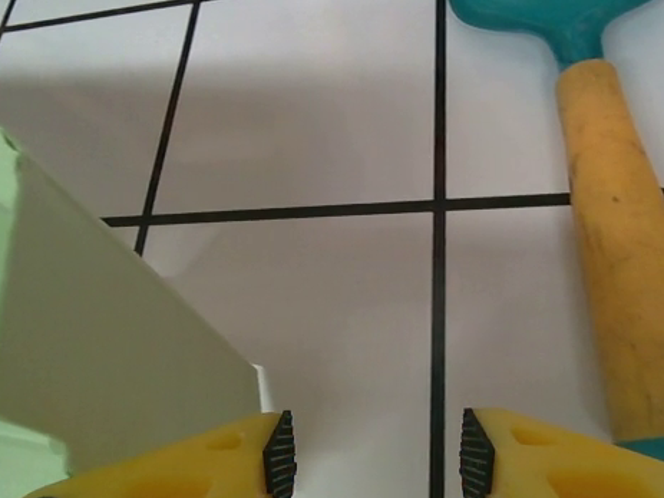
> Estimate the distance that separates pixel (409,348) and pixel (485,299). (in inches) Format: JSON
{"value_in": 1.0}
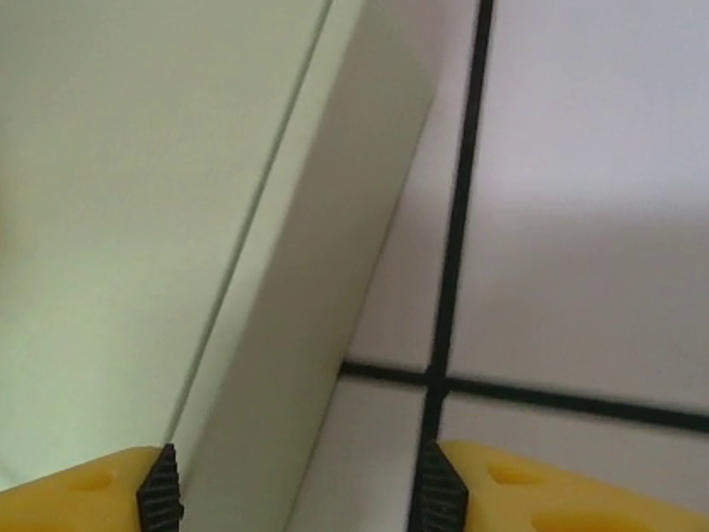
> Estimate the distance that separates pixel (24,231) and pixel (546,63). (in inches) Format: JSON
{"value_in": 4.3}
